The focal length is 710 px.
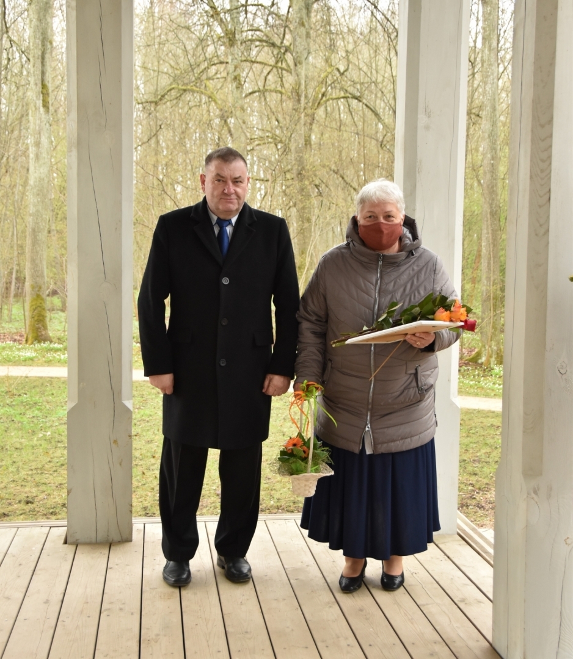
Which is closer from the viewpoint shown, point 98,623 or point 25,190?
point 98,623

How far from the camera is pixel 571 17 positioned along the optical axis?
2.15 meters

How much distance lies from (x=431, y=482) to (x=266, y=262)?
117cm

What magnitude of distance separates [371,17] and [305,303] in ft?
13.7

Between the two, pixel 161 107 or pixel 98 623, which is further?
pixel 161 107

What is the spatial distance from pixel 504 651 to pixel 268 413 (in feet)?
4.23

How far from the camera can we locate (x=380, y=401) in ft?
9.27

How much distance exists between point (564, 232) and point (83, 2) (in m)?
2.42

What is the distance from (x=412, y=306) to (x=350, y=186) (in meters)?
3.55

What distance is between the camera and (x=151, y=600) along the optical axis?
9.47ft

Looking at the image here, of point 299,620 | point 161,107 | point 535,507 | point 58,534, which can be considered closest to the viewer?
point 535,507

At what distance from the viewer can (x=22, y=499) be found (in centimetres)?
483

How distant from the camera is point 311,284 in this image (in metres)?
2.95

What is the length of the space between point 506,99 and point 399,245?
4434 mm

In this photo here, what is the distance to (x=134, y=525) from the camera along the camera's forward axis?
372 centimetres

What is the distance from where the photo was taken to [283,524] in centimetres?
377

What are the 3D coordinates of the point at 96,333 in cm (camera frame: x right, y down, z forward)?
(-92, 2, 342)

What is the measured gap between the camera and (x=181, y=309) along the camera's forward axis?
2.98m

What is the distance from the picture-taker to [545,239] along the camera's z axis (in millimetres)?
2203

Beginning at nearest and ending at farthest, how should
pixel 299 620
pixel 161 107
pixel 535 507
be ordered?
pixel 535 507, pixel 299 620, pixel 161 107

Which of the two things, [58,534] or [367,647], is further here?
[58,534]

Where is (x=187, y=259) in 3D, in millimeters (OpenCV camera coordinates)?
(-416, -296, 2961)

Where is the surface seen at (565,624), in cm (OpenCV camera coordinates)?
(90, 95, 228)
